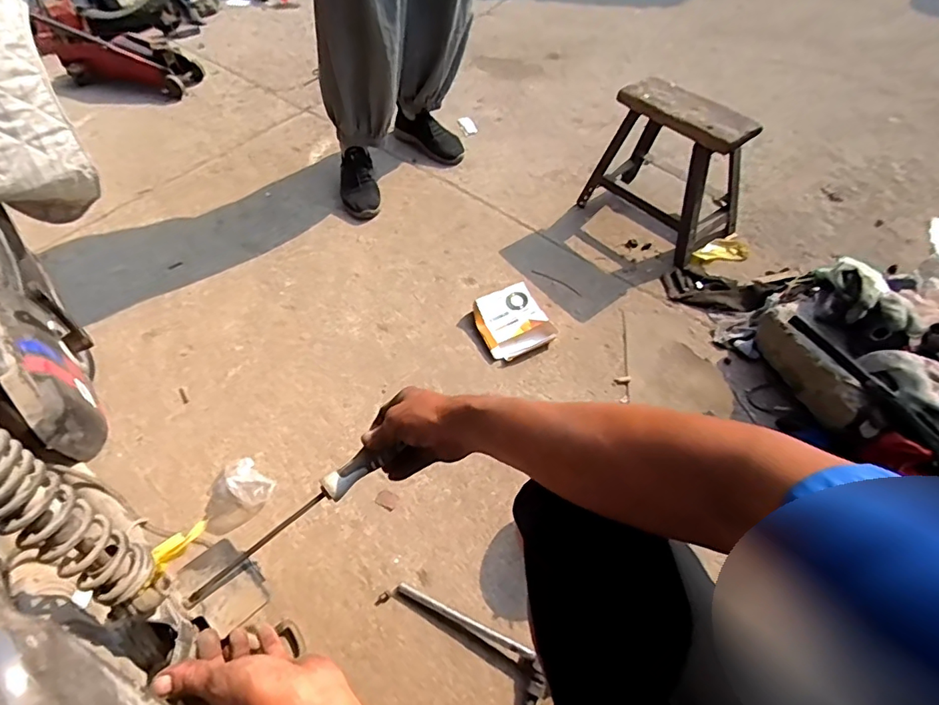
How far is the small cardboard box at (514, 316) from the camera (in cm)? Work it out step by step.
Endpoints: (481, 337), (541, 308)
Real size ≈ 13.1 cm
Size in the image = √((541 - 481)² + (337 - 308)²) = 67 px
Focal length ≈ 520 px
Depth = focal length · real size / size in the image = 520 · 13.1 / 67 = 101.7 cm
